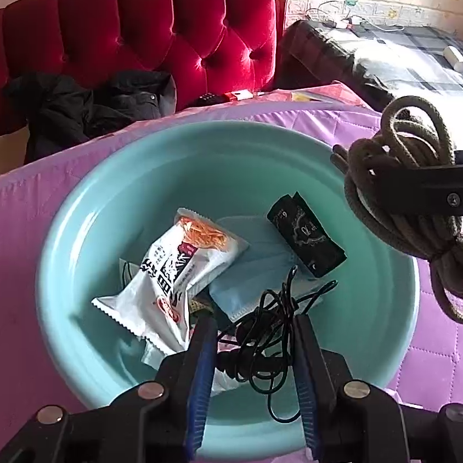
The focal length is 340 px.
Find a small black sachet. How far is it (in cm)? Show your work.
Position in the image: (306, 233)
Edges: (277, 200), (332, 270)
Span in pixels = √((332 - 277)² + (270 - 200)²) = 89 px
True span ≈ 7.9 cm
Depth = focal length × true span / span in pixels = 340 × 7.9 / 89 = 30.2 cm
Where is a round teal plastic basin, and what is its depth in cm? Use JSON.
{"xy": [81, 212], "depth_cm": 24.1}
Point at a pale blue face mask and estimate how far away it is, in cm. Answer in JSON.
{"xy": [257, 266], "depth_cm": 29.0}
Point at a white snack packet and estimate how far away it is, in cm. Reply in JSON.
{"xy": [174, 277], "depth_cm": 24.4}
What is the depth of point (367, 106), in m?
0.53
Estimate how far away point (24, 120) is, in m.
0.78
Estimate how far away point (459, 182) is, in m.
0.10
